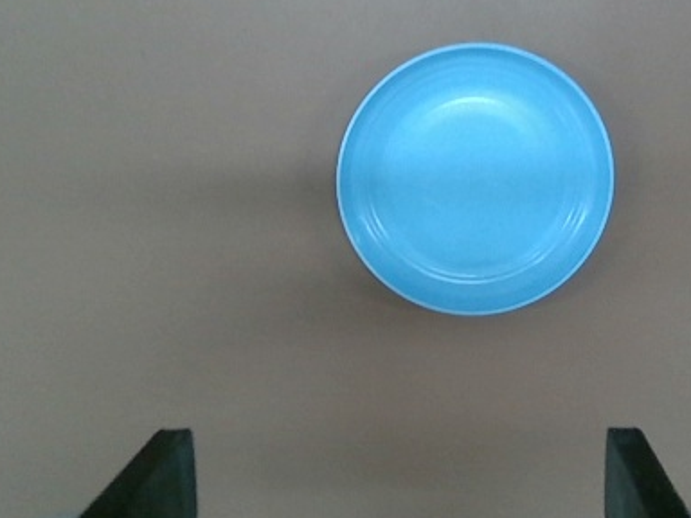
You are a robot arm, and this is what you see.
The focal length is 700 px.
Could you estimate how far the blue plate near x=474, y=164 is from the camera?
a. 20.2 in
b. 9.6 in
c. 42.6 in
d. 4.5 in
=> a
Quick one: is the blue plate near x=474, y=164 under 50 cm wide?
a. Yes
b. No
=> a
